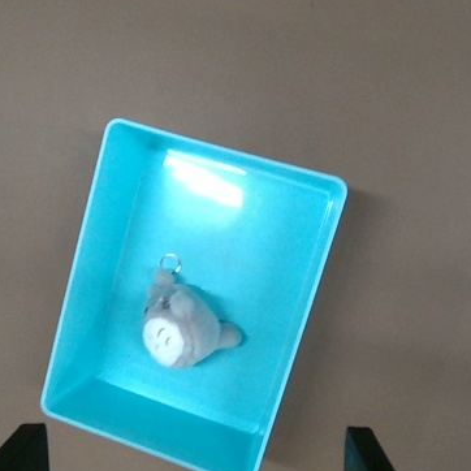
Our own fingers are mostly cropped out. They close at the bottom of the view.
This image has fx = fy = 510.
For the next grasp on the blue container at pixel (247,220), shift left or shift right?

right

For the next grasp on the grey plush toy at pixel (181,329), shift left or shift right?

left

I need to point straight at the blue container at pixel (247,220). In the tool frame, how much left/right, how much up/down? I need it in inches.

1in to the right; 3in up

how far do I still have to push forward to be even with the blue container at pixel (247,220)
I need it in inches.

17in

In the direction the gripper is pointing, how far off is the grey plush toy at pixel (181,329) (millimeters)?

363mm

